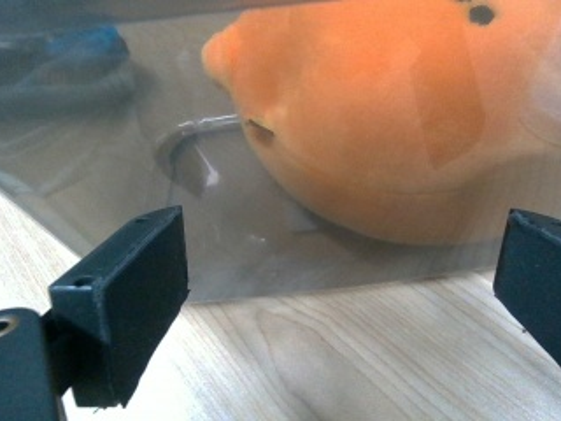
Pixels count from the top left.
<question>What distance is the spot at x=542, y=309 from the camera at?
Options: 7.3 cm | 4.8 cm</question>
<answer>7.3 cm</answer>
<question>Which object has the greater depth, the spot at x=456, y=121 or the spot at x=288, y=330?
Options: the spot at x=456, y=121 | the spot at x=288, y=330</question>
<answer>the spot at x=288, y=330</answer>
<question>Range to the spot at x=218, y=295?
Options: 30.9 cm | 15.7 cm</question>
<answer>15.7 cm</answer>
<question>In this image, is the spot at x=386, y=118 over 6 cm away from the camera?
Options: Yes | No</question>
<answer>Yes</answer>
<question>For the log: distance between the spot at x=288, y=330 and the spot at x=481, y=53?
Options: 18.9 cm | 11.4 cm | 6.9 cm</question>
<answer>11.4 cm</answer>
